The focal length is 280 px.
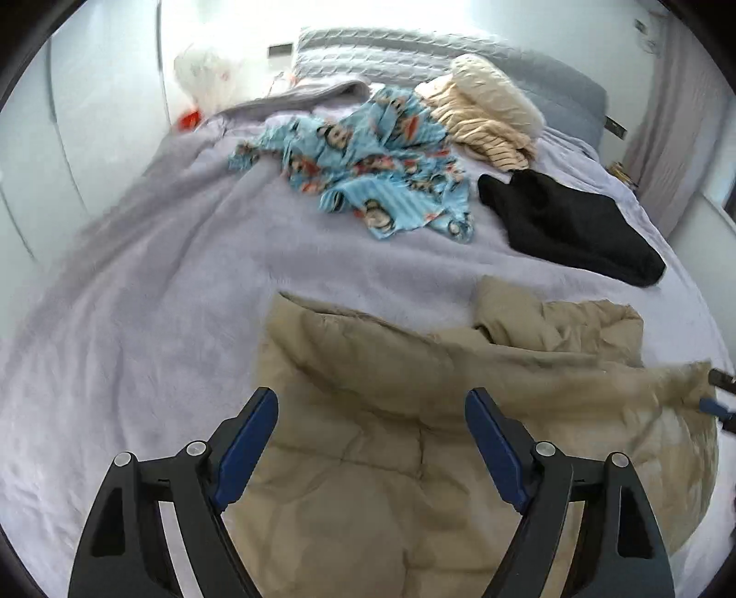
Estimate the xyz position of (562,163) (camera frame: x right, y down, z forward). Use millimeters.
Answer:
(728, -565, 783)

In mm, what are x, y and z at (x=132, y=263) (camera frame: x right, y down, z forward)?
(-326, -67, 284)

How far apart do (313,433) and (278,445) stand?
2.9cm

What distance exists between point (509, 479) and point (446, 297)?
0.266 meters

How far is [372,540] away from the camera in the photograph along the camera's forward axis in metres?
0.145

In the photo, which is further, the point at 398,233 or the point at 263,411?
the point at 398,233

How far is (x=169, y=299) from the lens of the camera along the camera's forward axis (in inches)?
11.43

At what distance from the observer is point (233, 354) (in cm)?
25.6

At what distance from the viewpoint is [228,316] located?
0.285m

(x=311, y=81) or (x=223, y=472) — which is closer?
(x=223, y=472)

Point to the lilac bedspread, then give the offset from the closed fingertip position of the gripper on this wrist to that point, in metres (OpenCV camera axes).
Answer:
[138,322], offset (-0.274, -0.023, 0.124)

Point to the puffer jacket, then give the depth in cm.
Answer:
(414,437), 20.1 cm

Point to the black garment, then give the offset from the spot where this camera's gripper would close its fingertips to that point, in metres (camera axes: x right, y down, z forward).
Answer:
(566, 230), offset (0.354, -0.182, 0.277)

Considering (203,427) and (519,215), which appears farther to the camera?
(519,215)

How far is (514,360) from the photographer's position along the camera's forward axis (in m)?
0.191

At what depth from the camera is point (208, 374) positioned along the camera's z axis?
237 millimetres

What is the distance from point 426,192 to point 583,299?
310mm

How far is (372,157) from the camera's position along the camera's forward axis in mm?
443

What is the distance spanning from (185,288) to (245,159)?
1.177 feet

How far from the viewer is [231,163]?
0.498m
